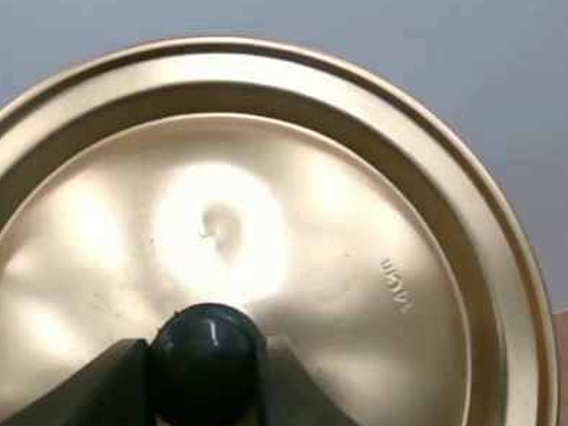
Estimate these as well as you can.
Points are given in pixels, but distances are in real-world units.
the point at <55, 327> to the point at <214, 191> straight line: 5.4 cm
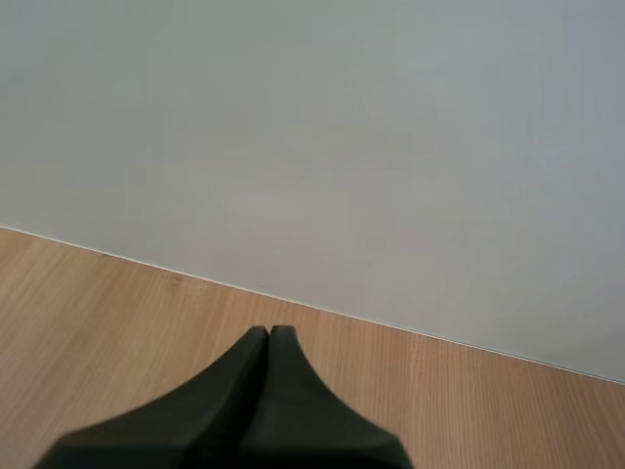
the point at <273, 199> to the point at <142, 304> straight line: 15.6 cm
